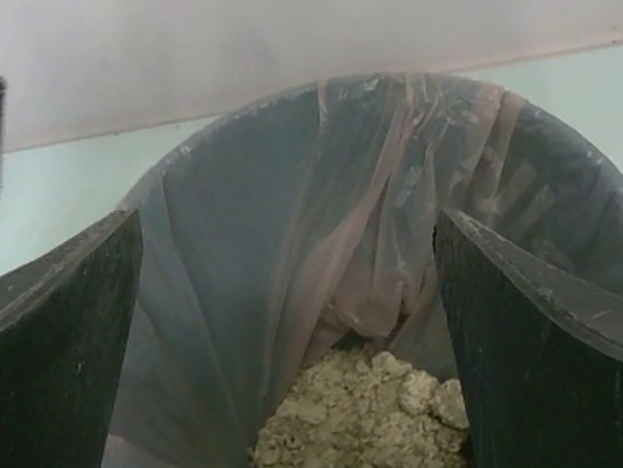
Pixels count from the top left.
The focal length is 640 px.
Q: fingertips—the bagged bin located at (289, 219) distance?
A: 21.0 cm
